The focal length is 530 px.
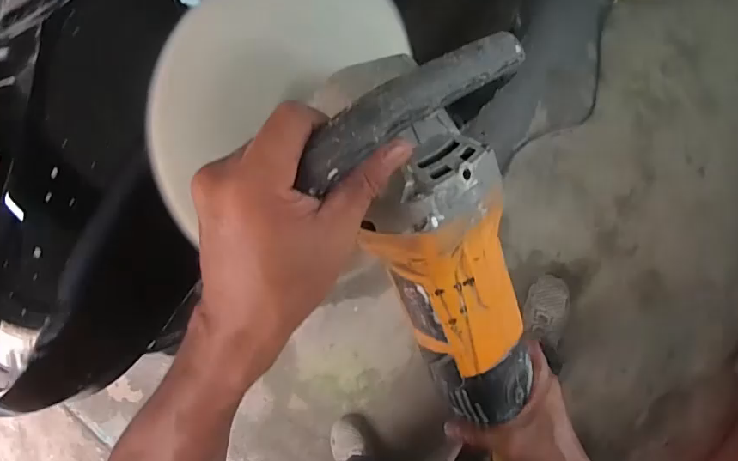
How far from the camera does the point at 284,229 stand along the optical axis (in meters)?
0.228

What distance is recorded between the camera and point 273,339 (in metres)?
0.256

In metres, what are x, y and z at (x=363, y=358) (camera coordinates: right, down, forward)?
(-0.015, 0.332, 1.345)

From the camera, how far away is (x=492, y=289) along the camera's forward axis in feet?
1.163

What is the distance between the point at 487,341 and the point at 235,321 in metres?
0.188

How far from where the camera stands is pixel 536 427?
0.384m

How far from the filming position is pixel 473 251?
33.6 cm

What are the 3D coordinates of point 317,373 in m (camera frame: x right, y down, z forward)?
(-0.146, 0.400, 1.444)

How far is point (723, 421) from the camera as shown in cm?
119.6

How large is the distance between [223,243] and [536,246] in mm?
1177

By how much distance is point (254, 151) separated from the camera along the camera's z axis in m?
0.225

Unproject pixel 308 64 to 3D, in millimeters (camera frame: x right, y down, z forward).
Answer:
(-43, -119, 364)

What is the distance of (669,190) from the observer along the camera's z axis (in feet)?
4.144

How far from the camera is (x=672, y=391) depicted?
124.9 cm
